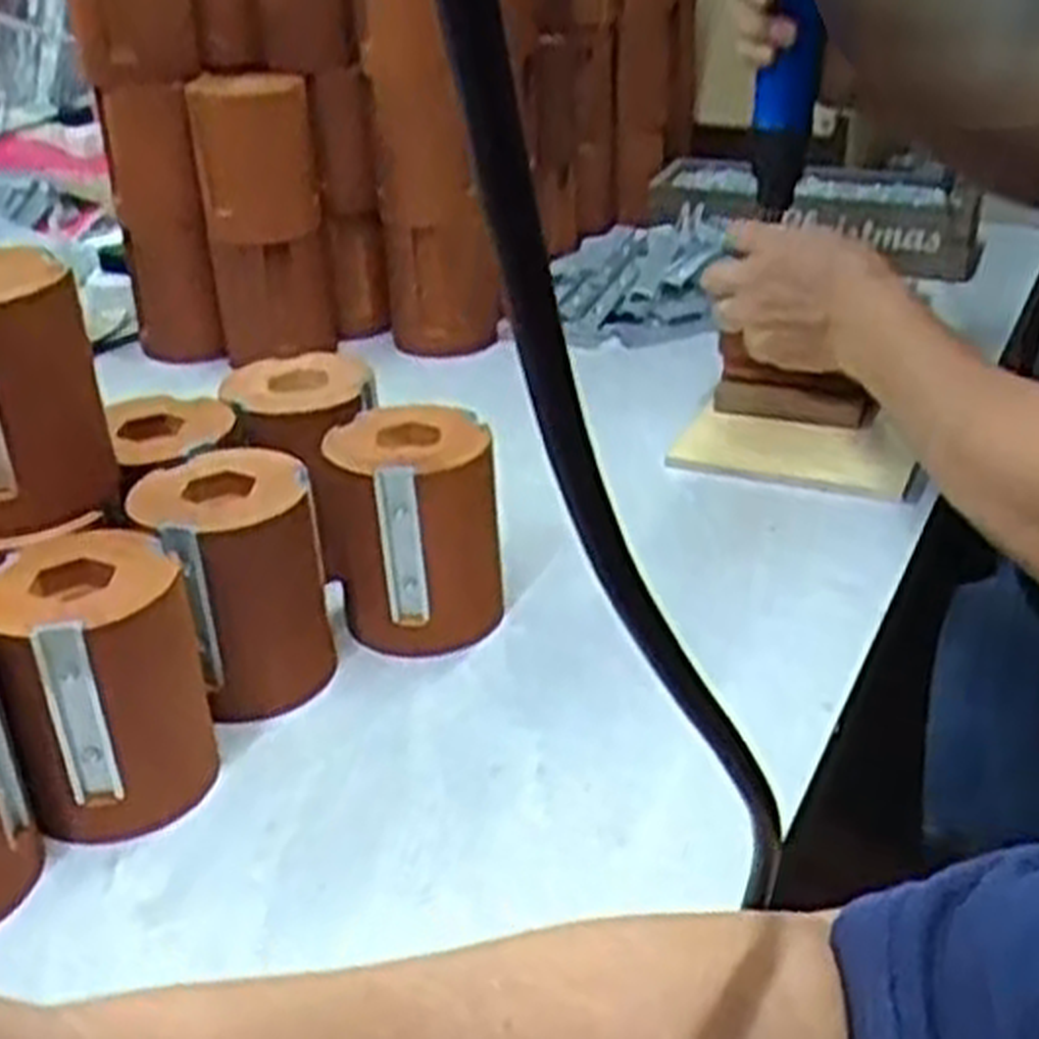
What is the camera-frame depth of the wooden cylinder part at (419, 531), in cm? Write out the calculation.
Edge pixels: (412, 403), (412, 658)
Real size across the line of sight ≈ 12.2 cm
Size in the image = 658 - 403 = 255 px
Focal length ≈ 1310 px
Distance from the camera = focal length * real size / size in the image = 1310 * 12.2 / 255 = 62.7 cm
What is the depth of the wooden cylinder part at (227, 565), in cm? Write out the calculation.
Edge pixels: (199, 454), (307, 703)
Real size across the line of sight ≈ 12.3 cm
Size in the image = sqrt((307 - 199)^2 + (703 - 454)^2) = 271 px
Distance from the camera = focal length * real size / size in the image = 1310 * 12.3 / 271 = 59.5 cm
